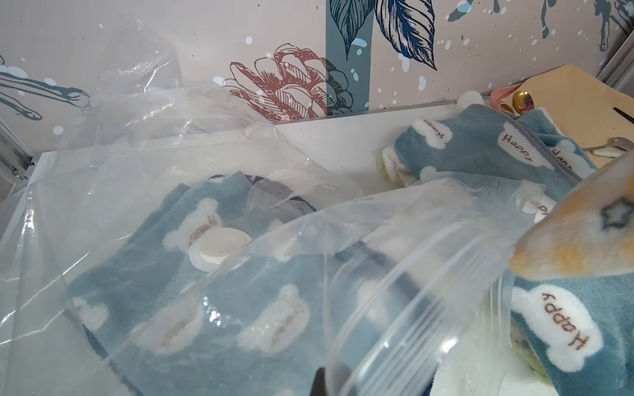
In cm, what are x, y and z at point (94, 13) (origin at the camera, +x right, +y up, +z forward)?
(-30.4, 23.6, 42.5)

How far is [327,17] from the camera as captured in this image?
48.9 centimetres

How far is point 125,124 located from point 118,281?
295 mm

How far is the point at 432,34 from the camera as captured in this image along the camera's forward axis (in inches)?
21.34

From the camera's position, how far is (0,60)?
1.439 feet

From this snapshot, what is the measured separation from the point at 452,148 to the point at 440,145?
1.6 cm

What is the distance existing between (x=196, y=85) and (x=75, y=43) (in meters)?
0.161

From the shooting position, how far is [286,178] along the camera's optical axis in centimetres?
46.0

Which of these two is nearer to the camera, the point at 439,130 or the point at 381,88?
the point at 439,130

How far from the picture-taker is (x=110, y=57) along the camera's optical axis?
18.30 inches

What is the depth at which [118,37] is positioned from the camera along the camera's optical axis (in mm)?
450

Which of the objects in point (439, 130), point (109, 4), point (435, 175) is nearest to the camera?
point (435, 175)

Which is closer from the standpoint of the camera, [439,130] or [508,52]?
[439,130]

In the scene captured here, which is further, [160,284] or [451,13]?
[451,13]

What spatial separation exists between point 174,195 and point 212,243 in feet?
0.300

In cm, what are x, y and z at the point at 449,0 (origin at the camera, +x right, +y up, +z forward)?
(22.9, 31.7, 50.8)

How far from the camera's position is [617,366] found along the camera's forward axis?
22.0cm

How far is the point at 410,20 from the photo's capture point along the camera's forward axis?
518 millimetres

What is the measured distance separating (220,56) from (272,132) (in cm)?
13.9

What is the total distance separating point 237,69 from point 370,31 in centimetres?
23.6

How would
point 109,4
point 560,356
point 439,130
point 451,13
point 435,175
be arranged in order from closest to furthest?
point 560,356 < point 435,175 < point 439,130 < point 109,4 < point 451,13

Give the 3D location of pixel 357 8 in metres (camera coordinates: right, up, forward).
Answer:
(0.068, 0.288, 0.490)

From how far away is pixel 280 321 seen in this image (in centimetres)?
28.3
